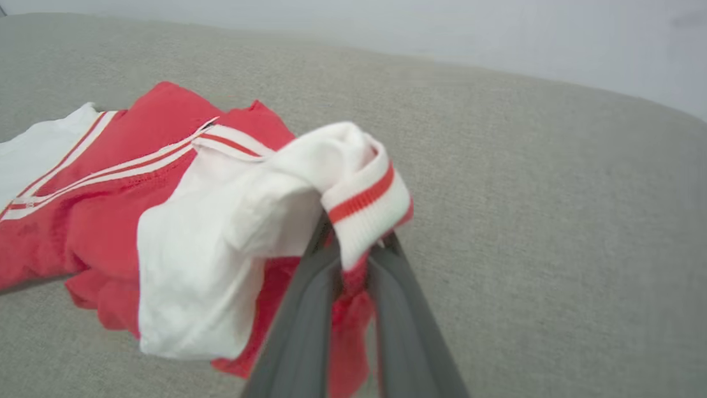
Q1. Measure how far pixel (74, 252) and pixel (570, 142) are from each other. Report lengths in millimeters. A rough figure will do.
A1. 366 millimetres

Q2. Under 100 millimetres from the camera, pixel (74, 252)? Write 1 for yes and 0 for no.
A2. 0

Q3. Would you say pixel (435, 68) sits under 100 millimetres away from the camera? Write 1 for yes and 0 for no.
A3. 0

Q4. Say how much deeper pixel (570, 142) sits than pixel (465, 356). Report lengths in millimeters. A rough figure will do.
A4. 96 millimetres

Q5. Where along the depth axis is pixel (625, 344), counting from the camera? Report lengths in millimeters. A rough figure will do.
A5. 175 millimetres

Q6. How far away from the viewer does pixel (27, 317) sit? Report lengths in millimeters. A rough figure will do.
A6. 183 millimetres

